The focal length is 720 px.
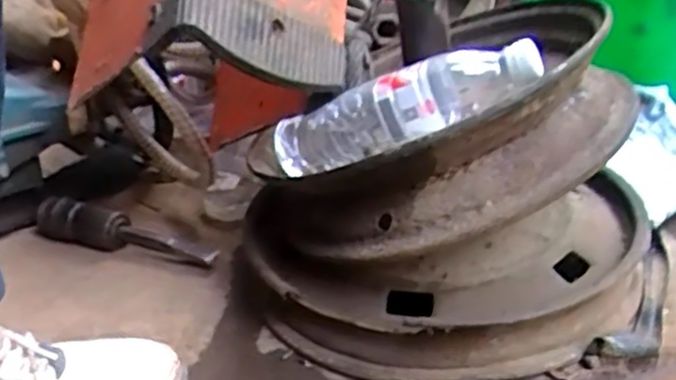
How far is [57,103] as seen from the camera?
789 millimetres

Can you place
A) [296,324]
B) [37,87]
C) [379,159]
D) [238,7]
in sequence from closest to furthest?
[379,159] < [238,7] < [296,324] < [37,87]

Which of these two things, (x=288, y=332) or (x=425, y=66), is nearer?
(x=425, y=66)

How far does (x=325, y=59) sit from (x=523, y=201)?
19.5 cm

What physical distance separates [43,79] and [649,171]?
2.204 feet

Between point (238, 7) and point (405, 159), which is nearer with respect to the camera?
point (405, 159)

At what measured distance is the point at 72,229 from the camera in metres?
0.787

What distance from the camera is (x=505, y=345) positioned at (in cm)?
54.2

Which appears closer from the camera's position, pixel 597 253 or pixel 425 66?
pixel 425 66

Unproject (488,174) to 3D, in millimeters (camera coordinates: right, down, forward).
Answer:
(107, -11, 515)

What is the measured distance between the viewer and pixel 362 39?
680mm

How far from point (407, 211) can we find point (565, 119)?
13.3cm

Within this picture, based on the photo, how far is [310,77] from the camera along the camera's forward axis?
554 mm

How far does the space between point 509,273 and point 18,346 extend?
36.6 cm

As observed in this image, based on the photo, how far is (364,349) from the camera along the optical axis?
56.1 cm

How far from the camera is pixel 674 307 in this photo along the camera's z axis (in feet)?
1.982

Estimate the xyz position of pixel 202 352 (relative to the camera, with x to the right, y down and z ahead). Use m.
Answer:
(-0.114, 0.137, 0.608)

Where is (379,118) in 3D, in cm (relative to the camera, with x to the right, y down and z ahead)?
(3.3, -5.7, 57.0)

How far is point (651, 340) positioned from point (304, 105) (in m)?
0.340

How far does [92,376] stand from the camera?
0.517 m

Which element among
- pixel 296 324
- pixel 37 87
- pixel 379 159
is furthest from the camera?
pixel 37 87

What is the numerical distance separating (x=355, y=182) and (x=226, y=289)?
0.748ft

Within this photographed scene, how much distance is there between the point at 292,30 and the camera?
55.1 cm
